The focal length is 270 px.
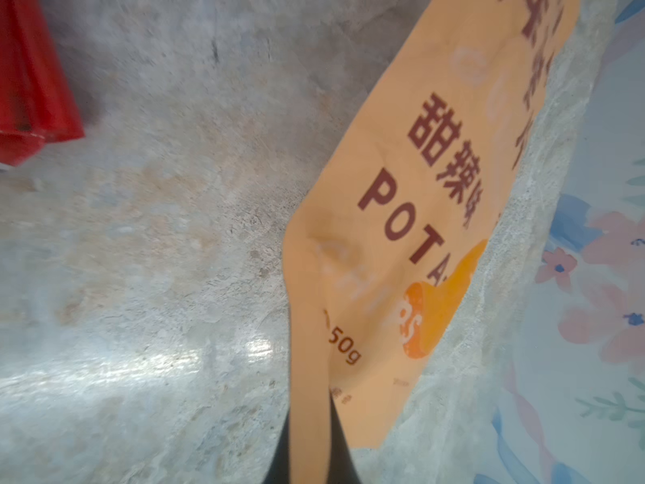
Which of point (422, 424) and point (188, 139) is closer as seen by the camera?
point (188, 139)

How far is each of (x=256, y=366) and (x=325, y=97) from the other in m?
0.171

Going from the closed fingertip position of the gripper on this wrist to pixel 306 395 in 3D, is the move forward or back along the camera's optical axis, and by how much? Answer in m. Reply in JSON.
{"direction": "back", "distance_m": 0.023}

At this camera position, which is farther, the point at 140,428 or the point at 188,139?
the point at 140,428

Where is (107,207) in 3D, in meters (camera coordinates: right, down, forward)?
(-0.109, -0.016, 0.134)

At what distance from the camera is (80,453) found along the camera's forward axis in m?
0.158

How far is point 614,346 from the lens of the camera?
28.5 centimetres

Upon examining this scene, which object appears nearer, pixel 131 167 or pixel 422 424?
pixel 131 167

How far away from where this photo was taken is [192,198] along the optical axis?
0.147 m

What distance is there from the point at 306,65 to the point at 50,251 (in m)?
0.159

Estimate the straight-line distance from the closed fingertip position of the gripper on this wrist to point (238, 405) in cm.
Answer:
12.7

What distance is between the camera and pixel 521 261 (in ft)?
0.917

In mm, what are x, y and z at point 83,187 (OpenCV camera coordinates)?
(-116, -25, 128)

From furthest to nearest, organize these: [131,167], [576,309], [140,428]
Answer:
[576,309], [140,428], [131,167]

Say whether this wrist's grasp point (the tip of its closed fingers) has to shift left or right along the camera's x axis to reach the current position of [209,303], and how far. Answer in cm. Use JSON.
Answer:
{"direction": "left", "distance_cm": 6.8}

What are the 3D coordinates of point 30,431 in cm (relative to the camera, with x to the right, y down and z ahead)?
(-16.3, 9.8, 14.5)

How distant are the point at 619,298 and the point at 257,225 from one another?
366 mm

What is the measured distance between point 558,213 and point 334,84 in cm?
32.7

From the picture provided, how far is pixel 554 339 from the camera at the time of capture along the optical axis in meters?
0.331

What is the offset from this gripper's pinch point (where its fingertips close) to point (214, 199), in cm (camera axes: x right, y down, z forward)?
(-5.9, -7.3, 5.7)

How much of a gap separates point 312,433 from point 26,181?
0.520 feet

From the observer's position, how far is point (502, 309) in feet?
0.947

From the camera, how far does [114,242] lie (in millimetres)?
138

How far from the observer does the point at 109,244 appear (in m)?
0.138

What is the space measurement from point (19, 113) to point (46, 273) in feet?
0.245

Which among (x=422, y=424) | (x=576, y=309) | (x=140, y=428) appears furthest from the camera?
(x=576, y=309)

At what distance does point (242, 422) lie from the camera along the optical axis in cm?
19.7
